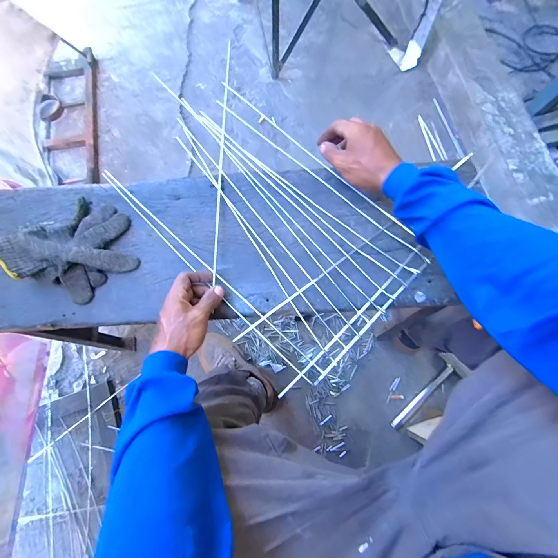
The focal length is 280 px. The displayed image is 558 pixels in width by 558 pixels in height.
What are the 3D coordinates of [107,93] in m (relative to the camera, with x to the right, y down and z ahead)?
(-0.616, -0.667, 1.013)

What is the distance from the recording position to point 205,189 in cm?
48.5

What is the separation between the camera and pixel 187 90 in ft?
3.301

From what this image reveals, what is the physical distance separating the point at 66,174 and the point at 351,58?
1086 millimetres

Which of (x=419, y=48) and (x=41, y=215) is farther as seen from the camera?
(x=419, y=48)

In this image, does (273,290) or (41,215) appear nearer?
(273,290)

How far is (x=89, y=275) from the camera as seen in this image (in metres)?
0.438

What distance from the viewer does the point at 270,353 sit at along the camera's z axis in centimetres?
81.8

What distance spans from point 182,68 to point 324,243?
39.45 inches

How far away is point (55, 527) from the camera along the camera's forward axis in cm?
72.3

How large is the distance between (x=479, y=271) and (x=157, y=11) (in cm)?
146.0

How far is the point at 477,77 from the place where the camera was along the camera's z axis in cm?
87.4

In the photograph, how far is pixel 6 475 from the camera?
0.669 metres

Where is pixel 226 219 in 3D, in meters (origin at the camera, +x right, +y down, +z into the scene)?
(-0.088, -0.101, 0.473)

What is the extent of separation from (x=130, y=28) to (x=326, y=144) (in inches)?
46.69

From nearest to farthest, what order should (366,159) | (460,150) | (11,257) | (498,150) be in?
(366,159) < (11,257) < (498,150) < (460,150)

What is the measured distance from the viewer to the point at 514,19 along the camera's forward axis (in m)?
1.383

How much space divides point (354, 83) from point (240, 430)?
45.05 inches

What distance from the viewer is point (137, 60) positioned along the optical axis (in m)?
1.044

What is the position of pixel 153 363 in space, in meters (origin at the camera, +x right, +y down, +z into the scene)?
(-0.141, 0.094, 0.314)

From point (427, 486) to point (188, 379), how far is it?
0.360m

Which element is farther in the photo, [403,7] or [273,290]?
[403,7]

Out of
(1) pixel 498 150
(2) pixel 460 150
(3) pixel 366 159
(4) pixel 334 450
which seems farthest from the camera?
(2) pixel 460 150
